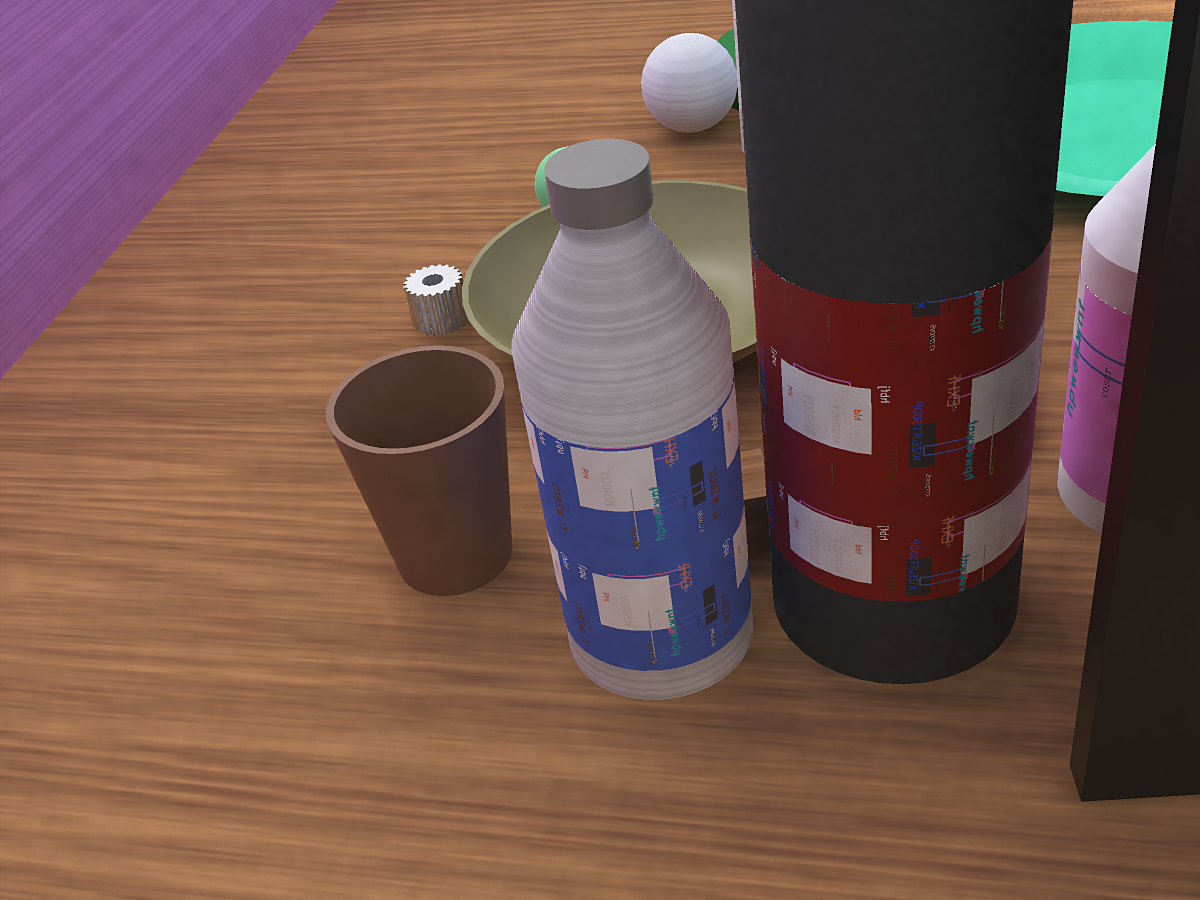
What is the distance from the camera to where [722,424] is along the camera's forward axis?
0.424 metres

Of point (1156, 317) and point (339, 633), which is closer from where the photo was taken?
point (1156, 317)

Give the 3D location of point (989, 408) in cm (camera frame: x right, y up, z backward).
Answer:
(11.5, 1.2, -40.4)

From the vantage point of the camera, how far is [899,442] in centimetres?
40.6

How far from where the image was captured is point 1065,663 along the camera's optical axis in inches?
18.48

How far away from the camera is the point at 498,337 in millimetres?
630

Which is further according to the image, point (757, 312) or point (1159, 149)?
point (757, 312)

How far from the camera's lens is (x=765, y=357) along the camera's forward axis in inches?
16.73

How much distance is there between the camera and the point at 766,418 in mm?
443

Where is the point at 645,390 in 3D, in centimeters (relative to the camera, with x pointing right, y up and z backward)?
(1.3, 1.7, -39.8)

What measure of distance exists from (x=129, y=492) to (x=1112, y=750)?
0.421m

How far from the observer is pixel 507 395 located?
0.634m

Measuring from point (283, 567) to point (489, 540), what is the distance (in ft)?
0.311

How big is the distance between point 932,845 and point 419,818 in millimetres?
164

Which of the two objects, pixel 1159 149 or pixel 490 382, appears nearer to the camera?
pixel 1159 149

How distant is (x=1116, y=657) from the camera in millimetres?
382

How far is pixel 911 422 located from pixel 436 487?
0.176m

